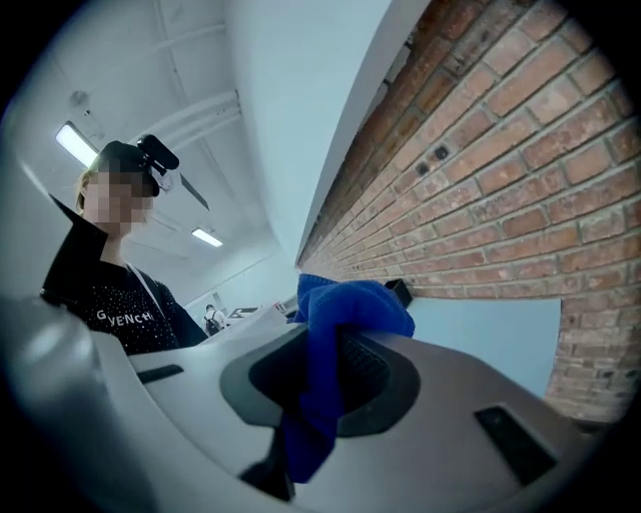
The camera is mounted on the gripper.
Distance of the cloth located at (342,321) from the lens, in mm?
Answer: 95 mm
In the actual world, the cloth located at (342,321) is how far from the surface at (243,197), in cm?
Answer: 357.7 cm
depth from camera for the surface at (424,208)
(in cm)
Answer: 41.1 cm
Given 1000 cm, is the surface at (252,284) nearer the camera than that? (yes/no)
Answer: Yes
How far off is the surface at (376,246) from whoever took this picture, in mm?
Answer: 742 mm
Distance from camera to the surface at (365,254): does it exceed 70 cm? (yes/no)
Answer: Yes
